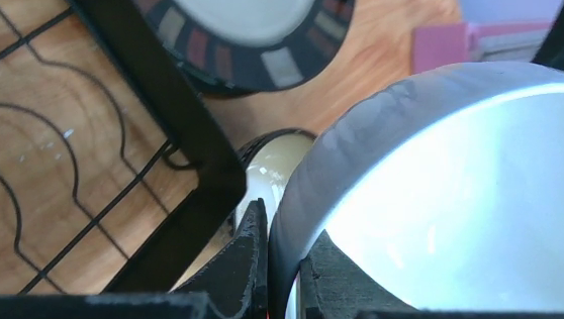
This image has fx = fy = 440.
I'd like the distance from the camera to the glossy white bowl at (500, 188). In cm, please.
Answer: 15.4 cm
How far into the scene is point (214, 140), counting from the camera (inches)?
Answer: 9.9 in
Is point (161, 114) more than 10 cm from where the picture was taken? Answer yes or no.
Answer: yes
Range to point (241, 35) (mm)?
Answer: 282 mm
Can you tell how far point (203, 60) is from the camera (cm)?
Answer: 25.0 cm
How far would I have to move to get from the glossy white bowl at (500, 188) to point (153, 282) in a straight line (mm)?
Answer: 178 mm
